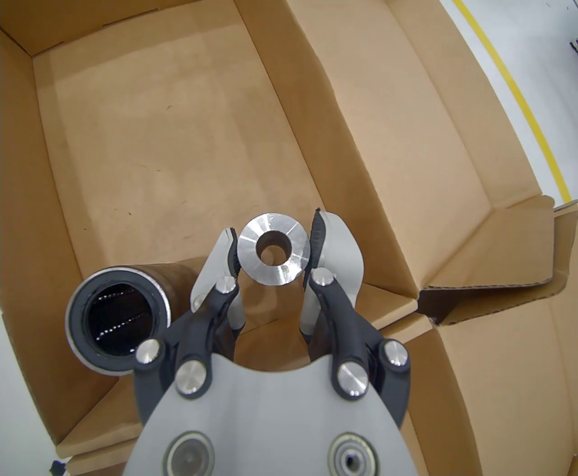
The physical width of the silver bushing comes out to 37 mm.
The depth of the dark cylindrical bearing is 110 mm.
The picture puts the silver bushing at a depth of 111 mm.
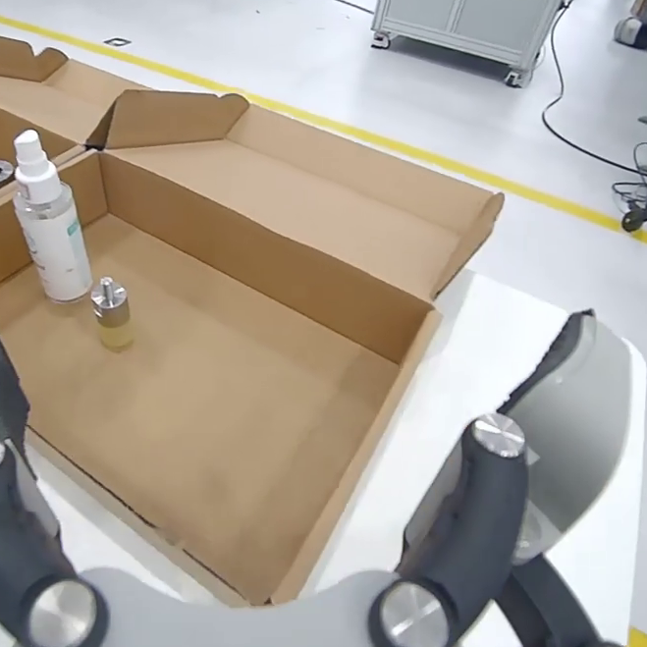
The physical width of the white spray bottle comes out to 41 mm.
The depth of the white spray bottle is 335 mm.
